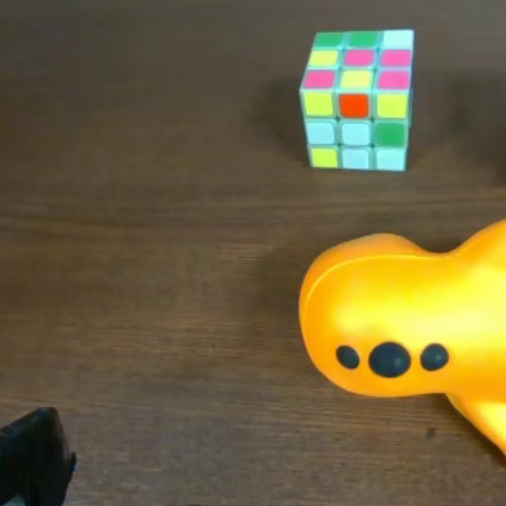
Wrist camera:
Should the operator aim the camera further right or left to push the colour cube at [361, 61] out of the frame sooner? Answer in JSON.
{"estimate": "left"}
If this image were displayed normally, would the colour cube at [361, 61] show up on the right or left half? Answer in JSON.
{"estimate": "right"}
